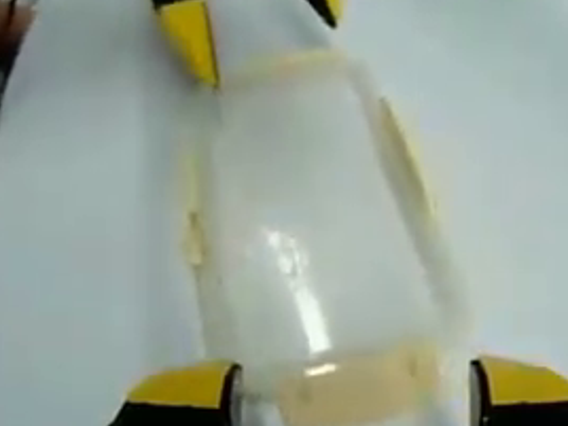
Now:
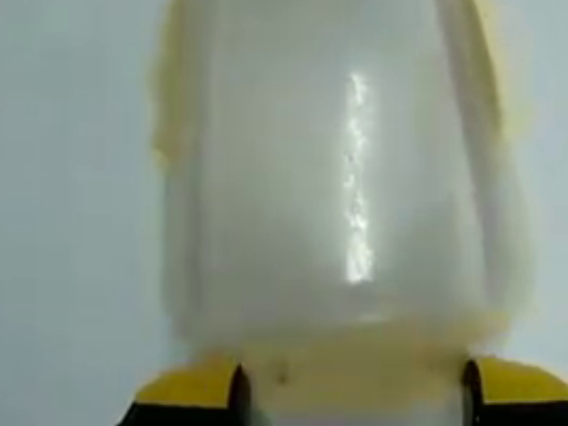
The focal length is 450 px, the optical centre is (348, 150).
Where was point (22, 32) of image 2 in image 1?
[31, 185]
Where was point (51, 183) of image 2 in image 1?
[85, 310]
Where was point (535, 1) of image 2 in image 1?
[447, 117]
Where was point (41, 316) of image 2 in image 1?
[91, 422]
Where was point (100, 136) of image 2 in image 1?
[125, 268]
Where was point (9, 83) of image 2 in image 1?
[27, 229]
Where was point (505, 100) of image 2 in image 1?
[438, 197]
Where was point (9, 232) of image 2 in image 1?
[49, 354]
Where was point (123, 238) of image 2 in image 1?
[160, 346]
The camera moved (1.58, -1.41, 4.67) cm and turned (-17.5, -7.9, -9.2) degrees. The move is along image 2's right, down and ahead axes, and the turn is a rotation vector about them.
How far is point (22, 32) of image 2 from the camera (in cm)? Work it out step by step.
Match in image 1: (31, 185)
Lens distortion: too large to triangulate
Depth ~ 16.8 cm
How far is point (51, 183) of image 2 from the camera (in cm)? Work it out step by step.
Match in image 1: (85, 310)
Lens distortion: too large to triangulate
Depth ~ 14.3 cm
